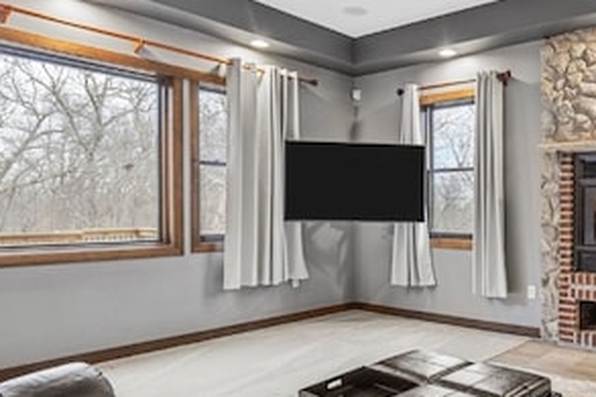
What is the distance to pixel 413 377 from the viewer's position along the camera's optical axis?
2.39 meters

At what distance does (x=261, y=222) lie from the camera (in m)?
5.19

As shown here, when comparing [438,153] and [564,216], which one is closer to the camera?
[564,216]

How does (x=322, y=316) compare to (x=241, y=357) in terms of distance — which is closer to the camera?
(x=241, y=357)

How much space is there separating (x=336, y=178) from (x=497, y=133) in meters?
1.51

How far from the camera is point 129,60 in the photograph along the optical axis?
4617 millimetres

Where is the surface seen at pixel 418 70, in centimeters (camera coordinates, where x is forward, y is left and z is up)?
(552, -126, 133)

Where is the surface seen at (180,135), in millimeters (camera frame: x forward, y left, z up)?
(4946, 913, 525)

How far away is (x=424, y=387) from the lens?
2189mm

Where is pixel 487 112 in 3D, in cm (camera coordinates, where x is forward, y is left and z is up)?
(474, -174, 78)

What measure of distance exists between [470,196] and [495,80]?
1153 millimetres

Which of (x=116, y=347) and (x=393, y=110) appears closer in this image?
(x=116, y=347)

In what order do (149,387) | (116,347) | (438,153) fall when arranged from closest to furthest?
(149,387), (116,347), (438,153)

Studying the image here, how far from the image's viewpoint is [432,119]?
17.9 feet

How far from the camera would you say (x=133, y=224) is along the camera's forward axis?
4.84 meters

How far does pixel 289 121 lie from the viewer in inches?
212

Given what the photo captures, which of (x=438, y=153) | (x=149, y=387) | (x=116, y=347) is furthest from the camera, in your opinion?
(x=438, y=153)

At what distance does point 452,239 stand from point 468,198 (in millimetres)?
439

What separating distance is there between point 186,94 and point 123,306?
178cm

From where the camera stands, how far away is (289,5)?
489 centimetres

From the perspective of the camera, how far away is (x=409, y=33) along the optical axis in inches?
203

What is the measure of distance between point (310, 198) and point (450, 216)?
148 centimetres

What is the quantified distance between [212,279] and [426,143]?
243 centimetres
